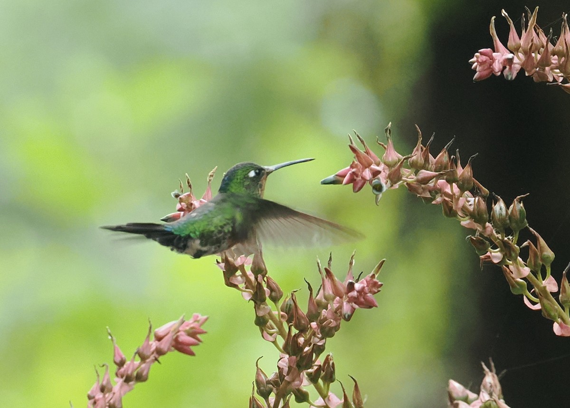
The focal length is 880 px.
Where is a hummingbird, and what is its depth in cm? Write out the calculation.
Position in the image: (240, 220)
Edge pixels: (101, 227), (359, 233)
Span in pixels = sqrt((359 - 101)^2 + (233 - 227)^2) = 258 px
Actual span ≈ 12.3 cm
Depth = focal length * actual span / span in pixels = 880 * 12.3 / 258 = 42.0 cm
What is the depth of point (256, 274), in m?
0.369
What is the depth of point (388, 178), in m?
0.358
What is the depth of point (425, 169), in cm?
35.8
